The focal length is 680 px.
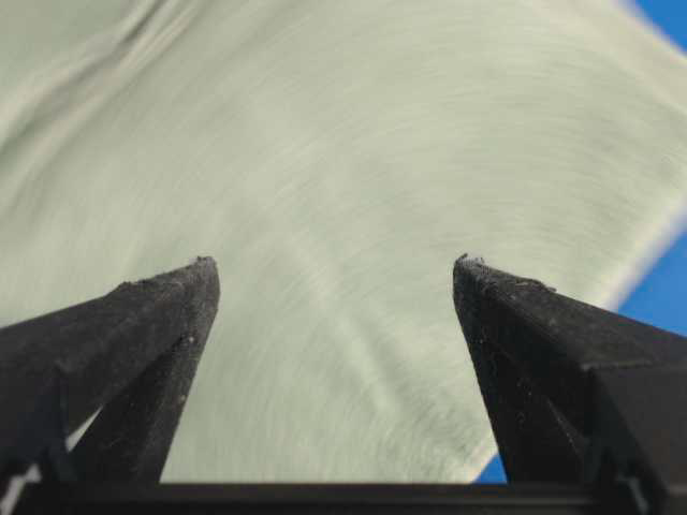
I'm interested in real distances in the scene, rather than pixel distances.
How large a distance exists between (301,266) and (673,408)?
21.7 cm

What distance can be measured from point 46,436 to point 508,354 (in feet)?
0.263

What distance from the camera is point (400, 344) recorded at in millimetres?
289

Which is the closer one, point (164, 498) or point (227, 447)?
point (164, 498)

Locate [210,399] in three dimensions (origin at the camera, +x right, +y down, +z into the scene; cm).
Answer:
(-5.1, 6.2, 28.9)

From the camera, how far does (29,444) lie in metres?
0.089

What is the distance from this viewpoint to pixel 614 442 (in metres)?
0.088

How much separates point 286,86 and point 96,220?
0.105 m

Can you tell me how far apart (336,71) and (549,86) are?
0.096 meters

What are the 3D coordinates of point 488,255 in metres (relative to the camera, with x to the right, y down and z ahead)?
(0.068, 0.001, 0.293)

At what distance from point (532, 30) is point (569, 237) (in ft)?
0.317

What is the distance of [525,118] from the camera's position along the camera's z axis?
11.93 inches

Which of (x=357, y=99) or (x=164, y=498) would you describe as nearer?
(x=164, y=498)

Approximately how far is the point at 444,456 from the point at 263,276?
4.20 inches

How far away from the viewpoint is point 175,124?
0.310 metres

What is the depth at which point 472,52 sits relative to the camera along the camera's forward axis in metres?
0.309

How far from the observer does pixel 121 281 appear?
0.983 ft

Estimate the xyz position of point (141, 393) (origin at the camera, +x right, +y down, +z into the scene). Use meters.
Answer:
(-0.038, 0.028, 0.135)

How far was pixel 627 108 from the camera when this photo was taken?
0.302 m

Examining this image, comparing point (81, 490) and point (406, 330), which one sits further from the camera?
point (406, 330)

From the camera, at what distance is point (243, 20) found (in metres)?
0.318
